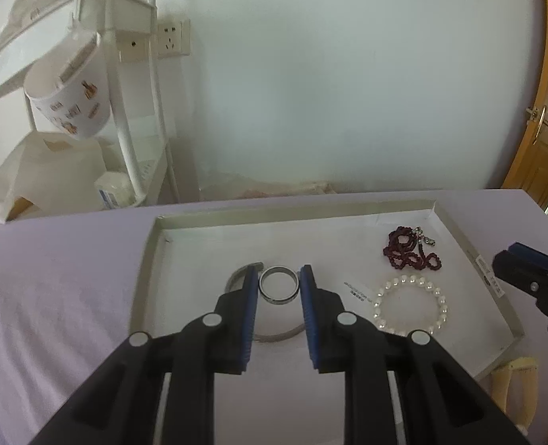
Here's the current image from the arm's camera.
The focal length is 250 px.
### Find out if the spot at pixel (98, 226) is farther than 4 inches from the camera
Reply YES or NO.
YES

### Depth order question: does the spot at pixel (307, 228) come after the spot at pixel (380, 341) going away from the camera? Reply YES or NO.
YES

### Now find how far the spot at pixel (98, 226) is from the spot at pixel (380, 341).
around 10.9 inches

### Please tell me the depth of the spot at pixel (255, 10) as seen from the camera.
around 14.3 inches

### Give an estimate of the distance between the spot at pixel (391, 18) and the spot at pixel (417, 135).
around 14.4 inches

